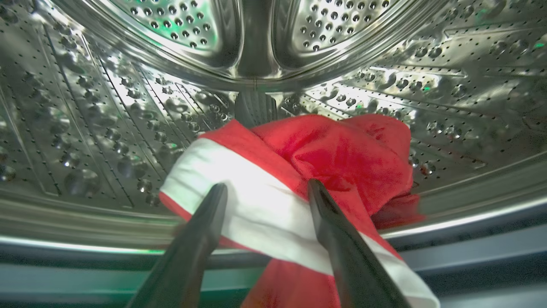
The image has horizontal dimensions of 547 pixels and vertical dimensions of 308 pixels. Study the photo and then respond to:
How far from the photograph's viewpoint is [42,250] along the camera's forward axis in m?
0.098

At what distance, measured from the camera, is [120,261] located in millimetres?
108

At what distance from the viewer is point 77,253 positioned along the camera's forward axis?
10.5 centimetres

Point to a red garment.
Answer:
(342, 158)

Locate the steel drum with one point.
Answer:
(107, 128)

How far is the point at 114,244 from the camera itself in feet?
0.372
